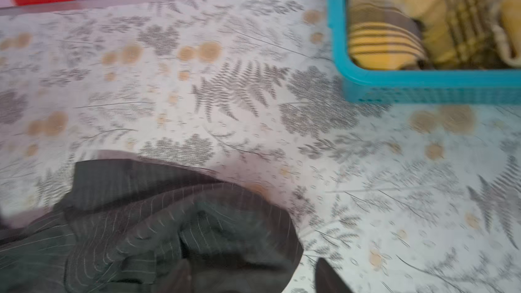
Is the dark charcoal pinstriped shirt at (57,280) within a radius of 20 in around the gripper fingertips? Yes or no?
yes

